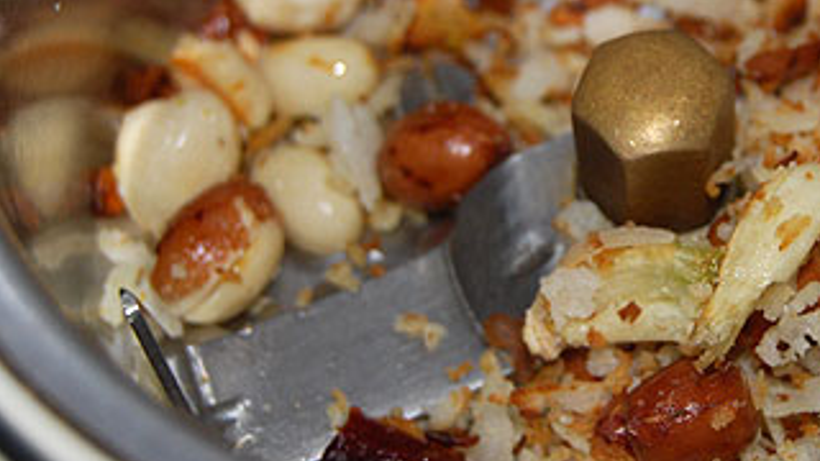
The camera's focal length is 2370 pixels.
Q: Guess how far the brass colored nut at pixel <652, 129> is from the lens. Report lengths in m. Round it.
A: The depth is 0.18 metres.
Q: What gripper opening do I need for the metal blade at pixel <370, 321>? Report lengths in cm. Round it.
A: roughly 1 centimetre
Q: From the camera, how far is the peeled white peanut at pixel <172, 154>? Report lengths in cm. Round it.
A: The camera is 19 centimetres from the peeled white peanut at pixel <172, 154>.
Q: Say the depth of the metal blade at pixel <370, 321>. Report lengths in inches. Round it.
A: Depth: 8 inches.
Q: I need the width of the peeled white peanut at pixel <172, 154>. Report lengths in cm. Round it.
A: Somewhere near 1 centimetre.
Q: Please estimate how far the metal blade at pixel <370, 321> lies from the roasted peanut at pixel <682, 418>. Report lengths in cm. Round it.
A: They're about 3 centimetres apart.
